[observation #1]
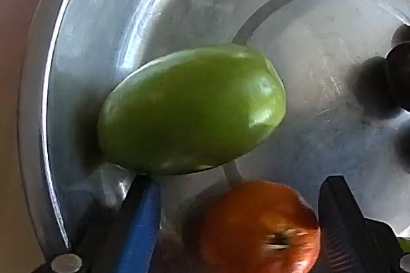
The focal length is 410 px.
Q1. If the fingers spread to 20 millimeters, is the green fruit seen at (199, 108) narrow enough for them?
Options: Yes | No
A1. No

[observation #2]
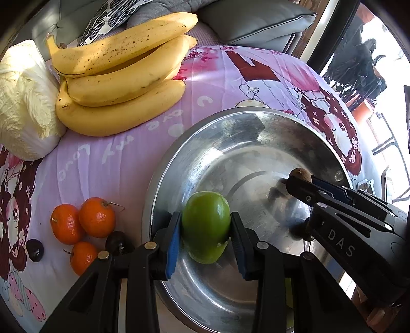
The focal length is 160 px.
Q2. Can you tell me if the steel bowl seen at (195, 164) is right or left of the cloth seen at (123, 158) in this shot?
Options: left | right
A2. right

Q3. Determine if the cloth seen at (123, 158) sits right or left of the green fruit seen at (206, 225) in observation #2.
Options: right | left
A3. left

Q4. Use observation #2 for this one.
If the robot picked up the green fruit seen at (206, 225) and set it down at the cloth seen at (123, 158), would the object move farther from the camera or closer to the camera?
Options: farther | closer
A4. farther

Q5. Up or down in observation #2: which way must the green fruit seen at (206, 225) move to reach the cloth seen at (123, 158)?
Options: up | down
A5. up

